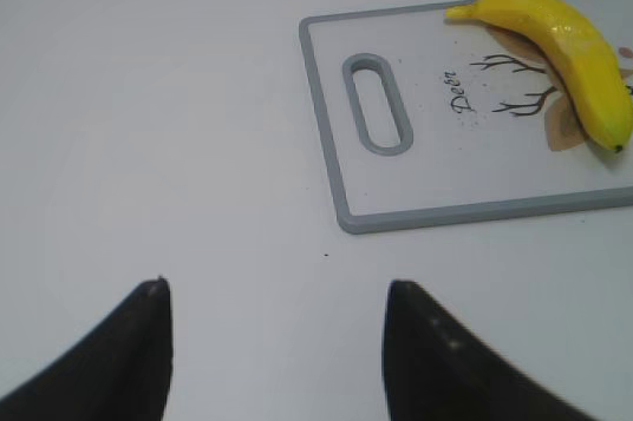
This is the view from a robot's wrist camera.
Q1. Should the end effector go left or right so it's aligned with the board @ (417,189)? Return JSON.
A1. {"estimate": "right"}

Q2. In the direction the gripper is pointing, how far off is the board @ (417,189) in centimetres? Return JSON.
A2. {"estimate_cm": 27.6}

